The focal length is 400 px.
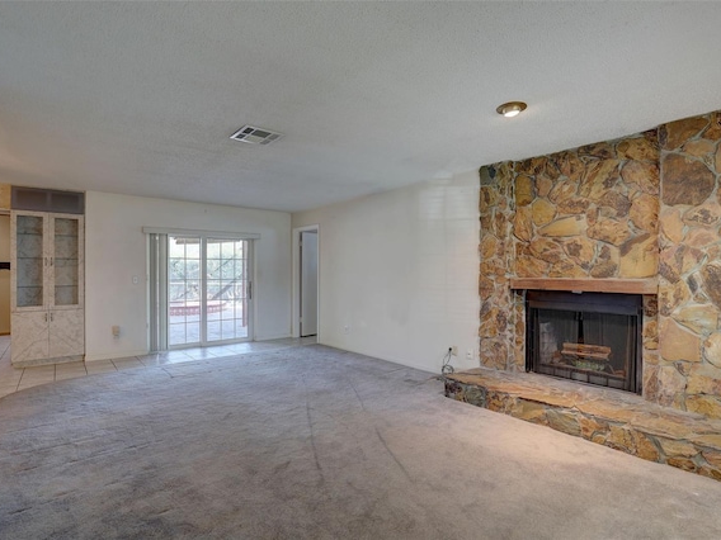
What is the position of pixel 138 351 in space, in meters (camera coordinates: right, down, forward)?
(-3.33, 1.23, 5.81)

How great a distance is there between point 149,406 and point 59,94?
2.66m

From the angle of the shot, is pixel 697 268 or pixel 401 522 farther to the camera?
pixel 697 268

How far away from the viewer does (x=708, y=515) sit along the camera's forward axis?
2.13 m

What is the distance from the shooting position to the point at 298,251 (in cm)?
750

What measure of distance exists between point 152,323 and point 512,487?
18.2 ft

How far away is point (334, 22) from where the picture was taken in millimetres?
1802

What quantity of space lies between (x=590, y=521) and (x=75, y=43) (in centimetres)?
354

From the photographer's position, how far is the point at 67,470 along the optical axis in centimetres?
243

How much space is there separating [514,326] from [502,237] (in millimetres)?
962

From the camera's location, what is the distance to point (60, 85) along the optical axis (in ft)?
7.73

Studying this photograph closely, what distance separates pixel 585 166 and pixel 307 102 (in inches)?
106

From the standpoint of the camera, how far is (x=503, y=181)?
4304mm

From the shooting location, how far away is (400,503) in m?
2.16

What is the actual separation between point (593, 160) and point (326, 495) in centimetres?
358

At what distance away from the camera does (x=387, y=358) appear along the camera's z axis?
5.59m

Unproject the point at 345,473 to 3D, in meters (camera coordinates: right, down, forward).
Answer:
(-0.09, 1.27, 2.47)

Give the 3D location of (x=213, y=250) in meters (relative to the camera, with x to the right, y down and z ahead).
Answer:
(-2.50, -0.34, 6.64)

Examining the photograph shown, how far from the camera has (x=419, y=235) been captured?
16.8ft

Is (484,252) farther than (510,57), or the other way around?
(484,252)

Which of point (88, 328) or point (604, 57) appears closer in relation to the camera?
point (604, 57)

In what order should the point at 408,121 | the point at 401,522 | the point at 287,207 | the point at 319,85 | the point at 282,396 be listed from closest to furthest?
the point at 401,522 < the point at 319,85 < the point at 408,121 < the point at 282,396 < the point at 287,207

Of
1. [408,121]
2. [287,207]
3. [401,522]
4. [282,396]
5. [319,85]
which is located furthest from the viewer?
[287,207]
